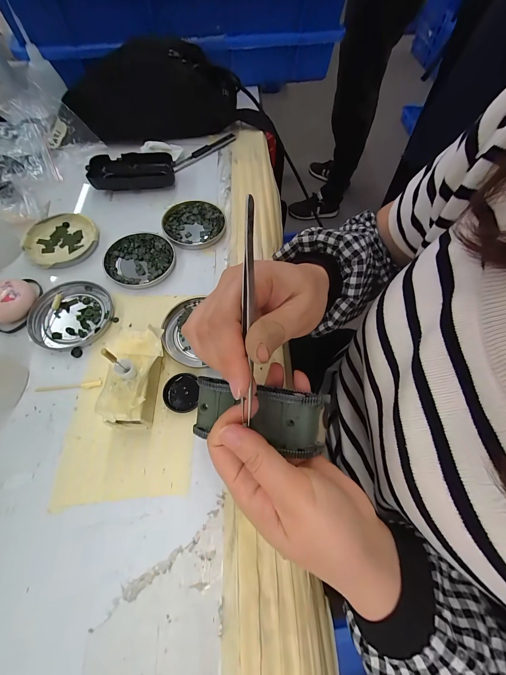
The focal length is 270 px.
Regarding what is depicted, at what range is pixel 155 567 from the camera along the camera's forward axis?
205 mm

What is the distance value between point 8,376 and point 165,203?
26.9cm

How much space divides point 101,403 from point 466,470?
0.243 meters

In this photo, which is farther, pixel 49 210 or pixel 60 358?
pixel 49 210

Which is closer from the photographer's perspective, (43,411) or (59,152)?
(43,411)

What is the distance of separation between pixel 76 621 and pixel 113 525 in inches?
2.16

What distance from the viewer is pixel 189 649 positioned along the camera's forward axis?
0.610 feet

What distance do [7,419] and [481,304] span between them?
0.373 meters

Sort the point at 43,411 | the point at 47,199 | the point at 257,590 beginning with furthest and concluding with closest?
the point at 47,199, the point at 43,411, the point at 257,590

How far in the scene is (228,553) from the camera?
20.9 cm

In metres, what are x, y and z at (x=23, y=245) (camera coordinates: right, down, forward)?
(-0.267, -0.108, 0.317)

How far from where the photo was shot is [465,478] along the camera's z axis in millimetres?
149

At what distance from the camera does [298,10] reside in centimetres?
45.0

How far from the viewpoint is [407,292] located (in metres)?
0.208

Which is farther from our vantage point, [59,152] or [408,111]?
[408,111]

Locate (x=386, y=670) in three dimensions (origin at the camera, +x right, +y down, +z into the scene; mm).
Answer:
(80, 199, 168)

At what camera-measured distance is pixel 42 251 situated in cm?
32.6

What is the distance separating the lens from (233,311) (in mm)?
149

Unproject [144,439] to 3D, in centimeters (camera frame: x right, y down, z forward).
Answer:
(-9.5, 8.8, 24.1)

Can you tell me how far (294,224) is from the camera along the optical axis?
59.20 inches

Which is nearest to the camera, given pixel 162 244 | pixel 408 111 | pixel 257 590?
pixel 257 590

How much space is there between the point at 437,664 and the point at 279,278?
23.1cm

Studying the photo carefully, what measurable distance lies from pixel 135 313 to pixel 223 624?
26.8 centimetres
